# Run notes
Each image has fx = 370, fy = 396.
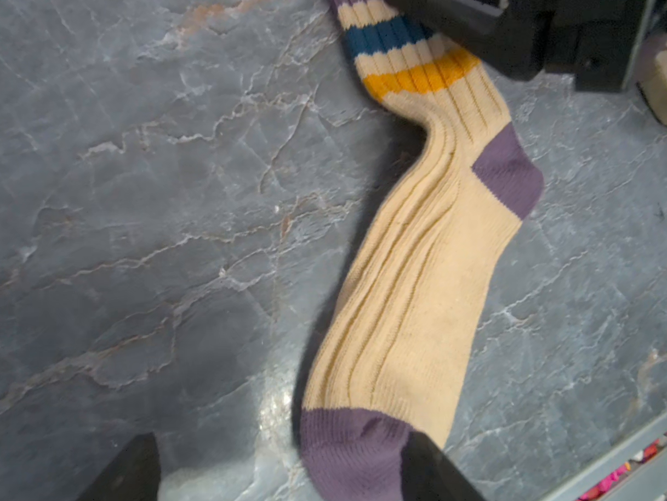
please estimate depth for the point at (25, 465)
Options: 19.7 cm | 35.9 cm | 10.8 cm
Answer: 10.8 cm
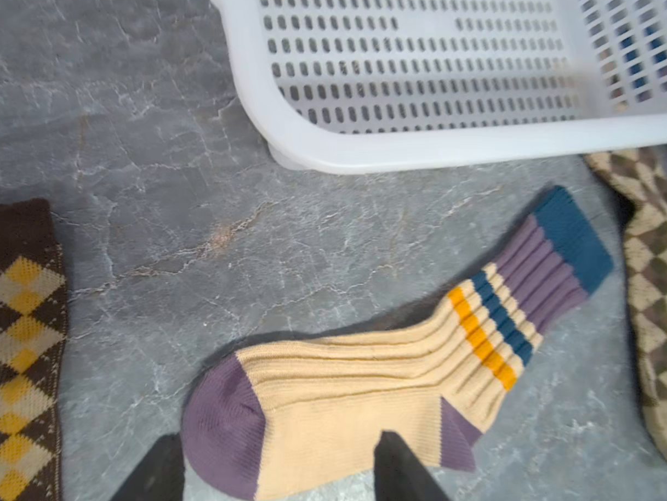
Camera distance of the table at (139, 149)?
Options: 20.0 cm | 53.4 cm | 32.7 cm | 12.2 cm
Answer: 20.0 cm
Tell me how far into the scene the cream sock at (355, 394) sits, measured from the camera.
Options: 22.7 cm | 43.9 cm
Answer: 22.7 cm
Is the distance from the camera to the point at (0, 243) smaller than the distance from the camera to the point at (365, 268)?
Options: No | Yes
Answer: Yes
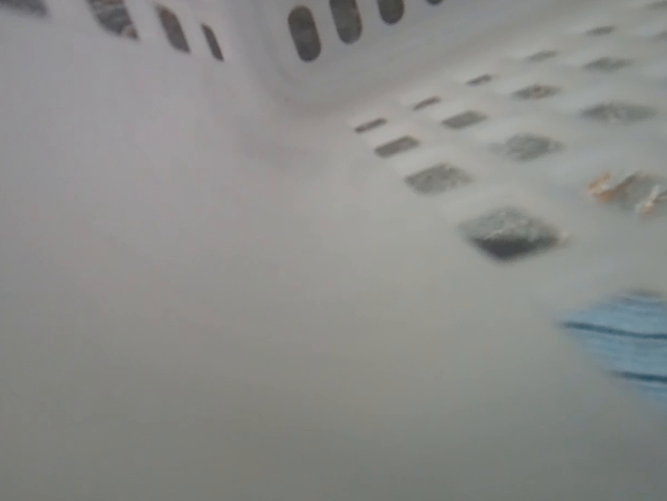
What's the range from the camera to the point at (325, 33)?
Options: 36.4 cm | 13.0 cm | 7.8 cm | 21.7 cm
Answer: 13.0 cm
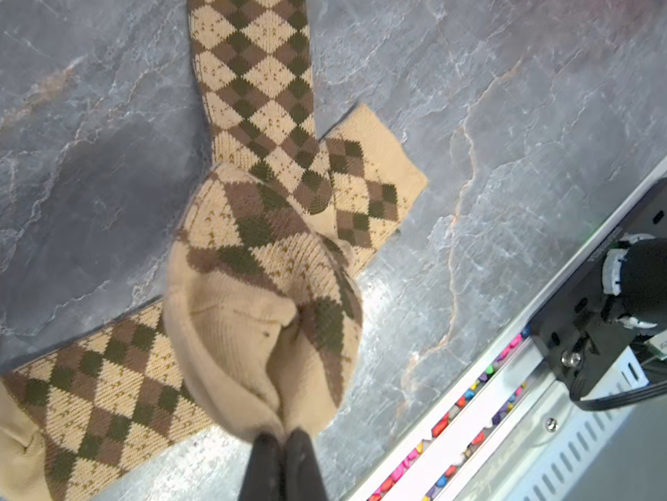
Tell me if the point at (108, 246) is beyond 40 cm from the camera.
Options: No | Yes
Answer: No
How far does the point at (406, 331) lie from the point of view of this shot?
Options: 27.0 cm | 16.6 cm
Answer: 27.0 cm
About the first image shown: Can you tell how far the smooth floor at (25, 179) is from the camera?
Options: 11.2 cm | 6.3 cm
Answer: 11.2 cm
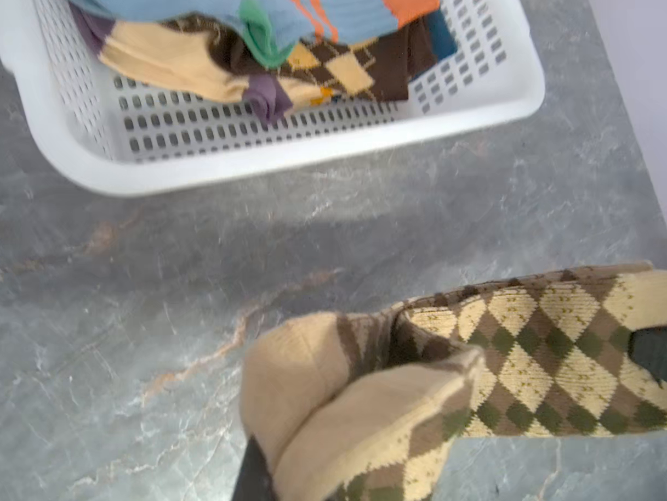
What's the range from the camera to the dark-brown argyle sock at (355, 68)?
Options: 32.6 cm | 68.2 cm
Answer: 32.6 cm
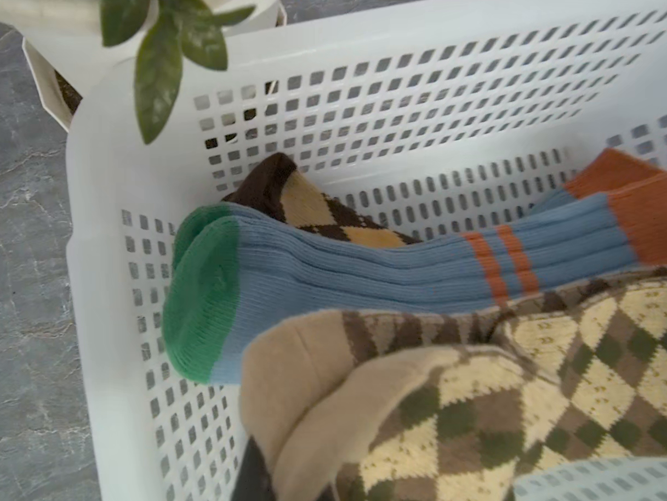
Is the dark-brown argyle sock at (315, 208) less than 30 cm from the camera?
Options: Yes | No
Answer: Yes
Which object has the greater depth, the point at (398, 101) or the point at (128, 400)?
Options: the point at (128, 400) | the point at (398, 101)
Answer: the point at (398, 101)
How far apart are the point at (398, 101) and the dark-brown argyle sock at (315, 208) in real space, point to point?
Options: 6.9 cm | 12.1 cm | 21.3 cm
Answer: 6.9 cm
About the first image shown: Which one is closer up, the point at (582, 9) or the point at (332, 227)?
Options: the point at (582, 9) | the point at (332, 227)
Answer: the point at (582, 9)
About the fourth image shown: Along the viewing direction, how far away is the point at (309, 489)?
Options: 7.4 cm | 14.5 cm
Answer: 7.4 cm
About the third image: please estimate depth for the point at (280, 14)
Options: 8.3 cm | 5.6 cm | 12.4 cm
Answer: 12.4 cm
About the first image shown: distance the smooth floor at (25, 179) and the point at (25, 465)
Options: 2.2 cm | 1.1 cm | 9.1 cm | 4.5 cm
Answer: 9.1 cm
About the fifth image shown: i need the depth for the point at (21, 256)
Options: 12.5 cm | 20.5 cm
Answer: 20.5 cm
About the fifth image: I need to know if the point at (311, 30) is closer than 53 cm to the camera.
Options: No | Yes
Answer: Yes
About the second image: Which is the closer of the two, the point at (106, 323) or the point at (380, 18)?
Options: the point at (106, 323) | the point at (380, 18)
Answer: the point at (106, 323)
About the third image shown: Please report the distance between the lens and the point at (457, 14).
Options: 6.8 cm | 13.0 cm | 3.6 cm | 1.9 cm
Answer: 13.0 cm
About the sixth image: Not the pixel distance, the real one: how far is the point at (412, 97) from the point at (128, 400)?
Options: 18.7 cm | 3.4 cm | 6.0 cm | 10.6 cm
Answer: 18.7 cm
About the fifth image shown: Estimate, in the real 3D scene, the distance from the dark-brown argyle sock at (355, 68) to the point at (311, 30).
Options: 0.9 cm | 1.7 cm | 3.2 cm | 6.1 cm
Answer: 6.1 cm
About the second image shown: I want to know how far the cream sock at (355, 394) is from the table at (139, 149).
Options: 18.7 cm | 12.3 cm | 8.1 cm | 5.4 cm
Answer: 18.7 cm
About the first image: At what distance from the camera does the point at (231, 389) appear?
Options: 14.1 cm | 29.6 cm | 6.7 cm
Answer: 14.1 cm
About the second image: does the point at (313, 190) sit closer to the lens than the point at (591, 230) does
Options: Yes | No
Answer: Yes
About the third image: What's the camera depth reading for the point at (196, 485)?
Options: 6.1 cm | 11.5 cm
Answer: 6.1 cm
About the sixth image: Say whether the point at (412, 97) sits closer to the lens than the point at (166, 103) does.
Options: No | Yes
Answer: No
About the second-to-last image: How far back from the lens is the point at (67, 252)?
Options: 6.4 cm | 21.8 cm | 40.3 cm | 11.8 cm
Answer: 21.8 cm
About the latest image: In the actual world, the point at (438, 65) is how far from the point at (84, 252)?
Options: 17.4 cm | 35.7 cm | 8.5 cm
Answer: 17.4 cm
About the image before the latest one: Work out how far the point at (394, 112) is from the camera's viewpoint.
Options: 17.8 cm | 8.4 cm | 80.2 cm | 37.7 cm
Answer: 37.7 cm
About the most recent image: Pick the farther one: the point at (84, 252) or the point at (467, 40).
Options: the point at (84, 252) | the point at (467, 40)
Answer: the point at (467, 40)
